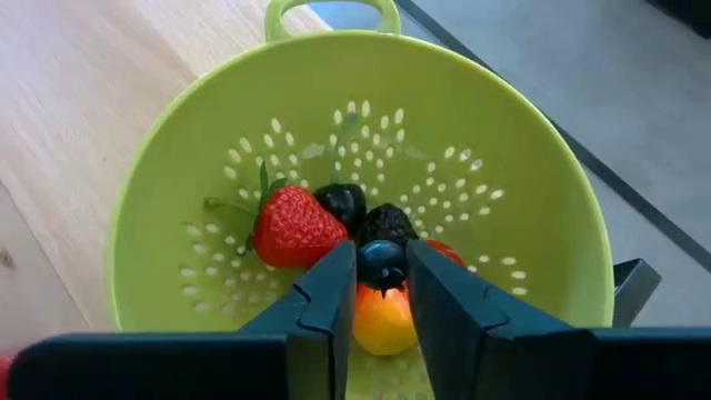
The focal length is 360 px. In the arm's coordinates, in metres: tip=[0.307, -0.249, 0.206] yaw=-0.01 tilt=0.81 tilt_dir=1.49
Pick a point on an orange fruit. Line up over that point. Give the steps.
Orange fruit: pixel (382, 320)
Spot straight below the gripper: (376, 280)
Error right in the picture ≈ 0.002 m
Error up in the picture ≈ -0.014 m
Picture right, in the arm's axes = (cos(yaw), sin(yaw)) = (cos(-0.01), sin(-0.01)) = (1.000, -0.010)
Picture up, in the arm's axes = (-sin(yaw), cos(yaw)) = (0.010, 1.000)
Move = error right × picture right + error up × picture up = 0.002 × (1.000, -0.010) + (-0.014) × (0.010, 1.000) = (0.002, -0.014) m
Target = tip + move = (0.307, -0.249) + (0.002, -0.014) = (0.309, -0.263) m
Length of the move = √(0.002² + (-0.014)²) = 0.014 m
Lined up to begin with (within 0.02 m)? 0.014 < 0.02, so yes
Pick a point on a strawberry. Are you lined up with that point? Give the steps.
Strawberry: pixel (296, 227)
Spot straight below the gripper: (376, 280)
Error right in the picture ≈ -0.029 m
Error up in the picture ≈ 0.018 m
Picture right, in the arm's axes = (cos(yaw), sin(yaw)) = (cos(-0.01), sin(-0.01)) = (1.000, -0.010)
Picture up, in the arm's axes = (-sin(yaw), cos(yaw)) = (0.010, 1.000)
Move = error right × picture right + error up × picture up = -0.029 × (1.000, -0.010) + 0.018 × (0.010, 1.000) = (-0.029, 0.018) m
Target = tip + move = (0.307, -0.249) + (-0.029, 0.018) = (0.278, -0.231) m
Length of the move = √((-0.029)² + 0.018²) = 0.034 m
Lined up (within 0.02 m)? 0.034 ≥ 0.02, so no
